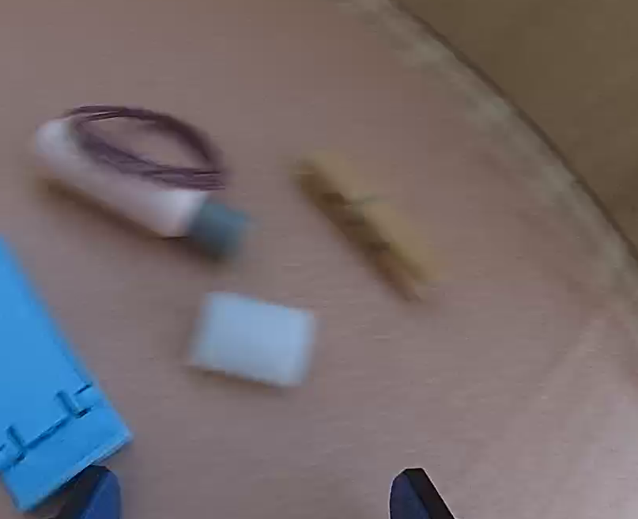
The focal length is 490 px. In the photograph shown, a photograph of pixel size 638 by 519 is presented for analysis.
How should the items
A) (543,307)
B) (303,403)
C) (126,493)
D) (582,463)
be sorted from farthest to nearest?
(543,307), (582,463), (303,403), (126,493)

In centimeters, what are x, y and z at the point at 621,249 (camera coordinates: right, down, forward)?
(16.9, -1.3, 23.6)

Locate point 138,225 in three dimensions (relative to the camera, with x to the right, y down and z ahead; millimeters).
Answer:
(-57, -12, 150)

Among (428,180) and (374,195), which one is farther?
(428,180)

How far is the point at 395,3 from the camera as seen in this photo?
0.279 m

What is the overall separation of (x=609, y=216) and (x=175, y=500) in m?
0.257

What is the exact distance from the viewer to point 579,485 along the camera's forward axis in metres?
0.156

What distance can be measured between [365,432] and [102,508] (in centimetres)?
8.0

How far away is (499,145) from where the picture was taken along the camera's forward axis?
23.5cm

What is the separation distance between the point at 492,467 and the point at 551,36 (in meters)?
0.218

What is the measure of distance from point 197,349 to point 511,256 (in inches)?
5.33

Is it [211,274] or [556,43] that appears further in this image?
[556,43]

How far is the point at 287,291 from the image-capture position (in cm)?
15.5

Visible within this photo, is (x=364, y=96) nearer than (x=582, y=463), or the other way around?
(x=582, y=463)

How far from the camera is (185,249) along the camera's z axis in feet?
0.496

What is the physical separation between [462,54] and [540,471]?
0.743 ft

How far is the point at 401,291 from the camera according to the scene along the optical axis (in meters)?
0.169

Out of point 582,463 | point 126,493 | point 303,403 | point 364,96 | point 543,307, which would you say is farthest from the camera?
point 364,96

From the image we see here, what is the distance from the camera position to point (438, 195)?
0.654 feet

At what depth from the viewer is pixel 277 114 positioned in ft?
0.634

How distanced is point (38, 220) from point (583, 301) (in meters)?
0.223

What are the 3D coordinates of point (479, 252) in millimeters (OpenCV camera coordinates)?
(65, -4, 191)

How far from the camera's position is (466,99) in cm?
24.6
